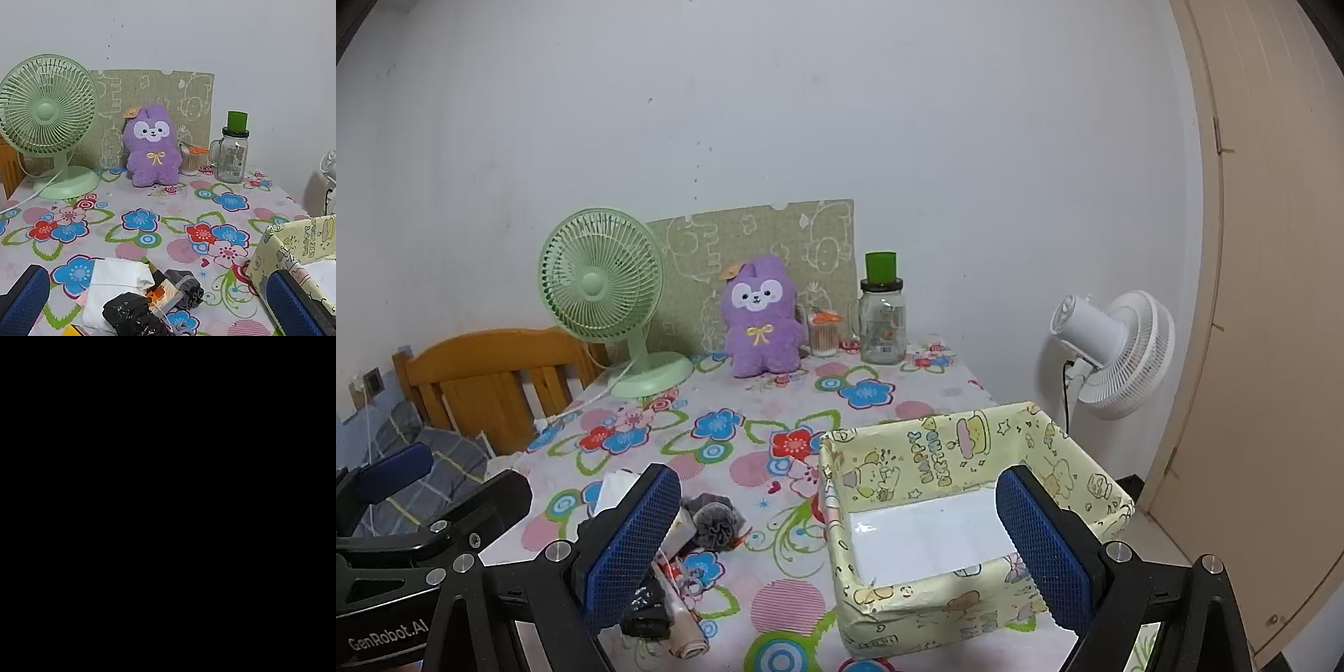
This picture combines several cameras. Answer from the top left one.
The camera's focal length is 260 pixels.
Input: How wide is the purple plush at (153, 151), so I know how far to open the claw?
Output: Around 13.1 centimeters
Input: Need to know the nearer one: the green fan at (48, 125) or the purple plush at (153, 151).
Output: The green fan
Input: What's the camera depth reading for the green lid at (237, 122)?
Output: Around 61.4 centimeters
